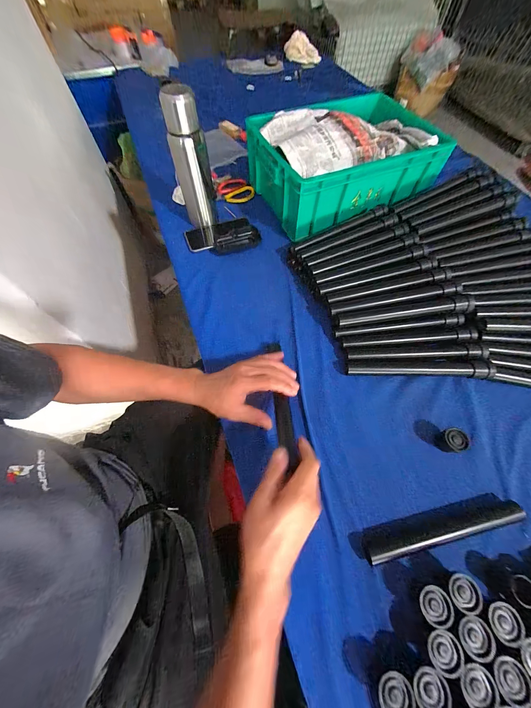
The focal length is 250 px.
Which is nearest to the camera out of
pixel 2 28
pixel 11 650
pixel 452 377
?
pixel 11 650

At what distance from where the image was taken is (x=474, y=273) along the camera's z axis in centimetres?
50.5

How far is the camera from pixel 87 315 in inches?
32.01

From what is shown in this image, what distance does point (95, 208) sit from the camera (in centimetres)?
84.7

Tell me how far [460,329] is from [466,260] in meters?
0.17

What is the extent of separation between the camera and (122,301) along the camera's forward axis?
91.8 centimetres

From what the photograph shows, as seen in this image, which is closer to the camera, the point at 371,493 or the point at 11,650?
the point at 11,650

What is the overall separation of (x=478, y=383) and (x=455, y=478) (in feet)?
0.56

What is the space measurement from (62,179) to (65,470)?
2.768ft

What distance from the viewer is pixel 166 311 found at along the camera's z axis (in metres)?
1.41

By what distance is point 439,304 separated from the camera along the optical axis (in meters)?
0.46

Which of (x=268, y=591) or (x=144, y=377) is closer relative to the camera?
(x=268, y=591)

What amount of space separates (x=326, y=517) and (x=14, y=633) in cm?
32.2

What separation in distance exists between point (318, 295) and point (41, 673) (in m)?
0.54

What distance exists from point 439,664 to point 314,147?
2.668ft

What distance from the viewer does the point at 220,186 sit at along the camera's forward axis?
688 millimetres

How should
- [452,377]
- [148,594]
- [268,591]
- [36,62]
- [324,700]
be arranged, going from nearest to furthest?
1. [268,591]
2. [324,700]
3. [148,594]
4. [452,377]
5. [36,62]

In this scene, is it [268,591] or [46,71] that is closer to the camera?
[268,591]

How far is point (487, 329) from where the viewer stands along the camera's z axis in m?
0.46

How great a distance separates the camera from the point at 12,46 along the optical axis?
2.026 feet

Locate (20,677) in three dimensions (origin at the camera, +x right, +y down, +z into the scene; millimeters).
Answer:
(-164, 216, 166)

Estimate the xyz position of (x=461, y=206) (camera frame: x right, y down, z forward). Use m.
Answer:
(0.439, -0.331, 0.557)

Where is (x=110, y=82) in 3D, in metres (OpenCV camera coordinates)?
(-0.662, -1.158, 1.063)
